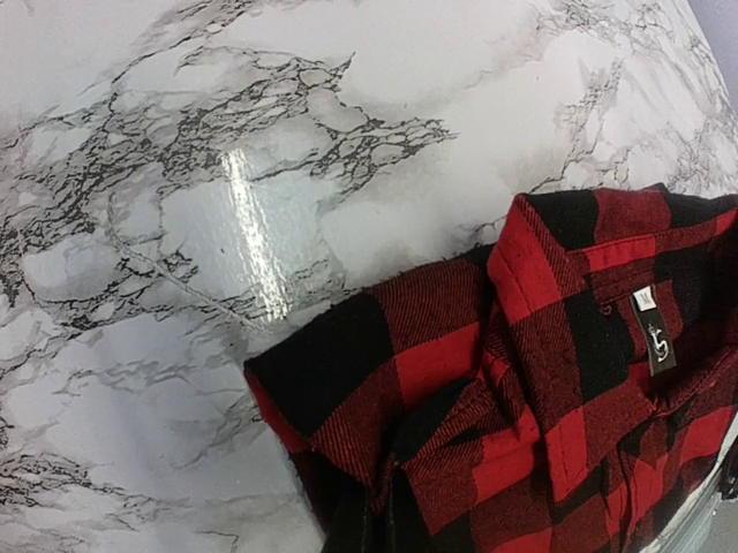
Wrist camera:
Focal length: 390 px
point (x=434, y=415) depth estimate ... 10.2 cm
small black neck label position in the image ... (x=656, y=334)
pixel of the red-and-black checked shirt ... (x=519, y=393)
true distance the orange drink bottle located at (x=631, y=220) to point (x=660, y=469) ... No orange drink bottle in this image
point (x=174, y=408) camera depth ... 11.9 cm
